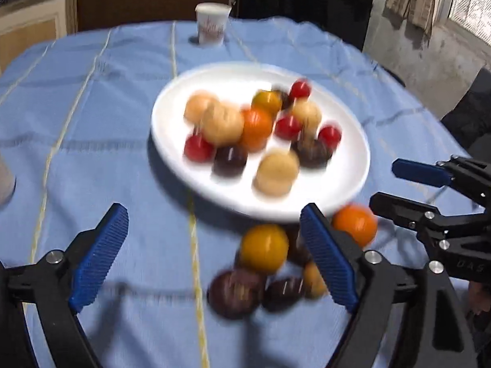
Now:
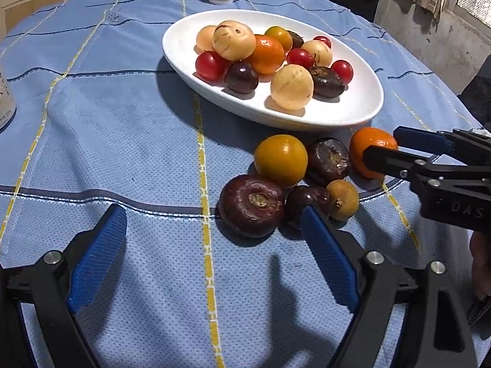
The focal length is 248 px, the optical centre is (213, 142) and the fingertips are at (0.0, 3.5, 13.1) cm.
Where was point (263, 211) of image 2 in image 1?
[246, 301]
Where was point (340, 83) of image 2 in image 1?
[327, 153]
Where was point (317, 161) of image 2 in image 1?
[296, 250]
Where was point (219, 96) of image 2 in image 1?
[208, 189]
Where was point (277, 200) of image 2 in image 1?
[258, 290]
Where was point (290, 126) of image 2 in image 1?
[274, 217]
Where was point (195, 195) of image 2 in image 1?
[188, 281]
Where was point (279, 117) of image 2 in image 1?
[264, 211]
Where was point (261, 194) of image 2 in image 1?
[244, 288]
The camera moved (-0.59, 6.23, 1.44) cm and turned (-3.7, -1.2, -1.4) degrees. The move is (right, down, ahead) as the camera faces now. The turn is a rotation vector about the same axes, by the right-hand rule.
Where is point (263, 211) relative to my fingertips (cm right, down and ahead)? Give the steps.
In image 1: (246, 301)
Lens distortion: too large to triangulate
Depth by eye ≈ 14.0 cm
Right of the camera ≈ 3.0 cm
Down from the camera ≈ 4.1 cm
From the fingertips = (right, down, depth) − fingertips = (3.0, 4.1, 14.0) − (0.0, 3.5, 13.1) = (3.0, 0.6, 0.9) cm
Between the fingers? maybe
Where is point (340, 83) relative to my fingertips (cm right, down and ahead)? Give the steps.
In image 1: (327, 153)
Lens distortion: too large to triangulate
Depth by eye ≈ 23.4 cm
Right of the camera ≈ 13.6 cm
Down from the camera ≈ -6.3 cm
From the fingertips = (right, down, depth) − fingertips = (13.6, -6.3, 23.4) − (0.0, 3.5, 13.1) = (13.6, -9.8, 10.3) cm
Between the fingers? no
